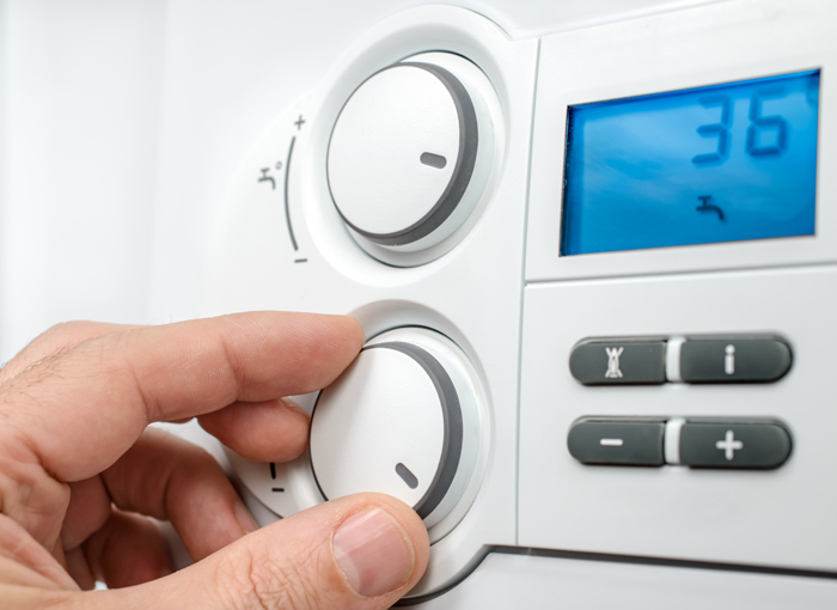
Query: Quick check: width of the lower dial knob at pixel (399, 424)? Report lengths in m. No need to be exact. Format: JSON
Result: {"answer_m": 0.04}
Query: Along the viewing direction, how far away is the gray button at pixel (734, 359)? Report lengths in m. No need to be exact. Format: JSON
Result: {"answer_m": 0.20}
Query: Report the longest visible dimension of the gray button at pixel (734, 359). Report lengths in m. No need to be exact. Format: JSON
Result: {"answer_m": 0.02}
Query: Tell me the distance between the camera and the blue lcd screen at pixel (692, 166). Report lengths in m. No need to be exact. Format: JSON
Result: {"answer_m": 0.22}
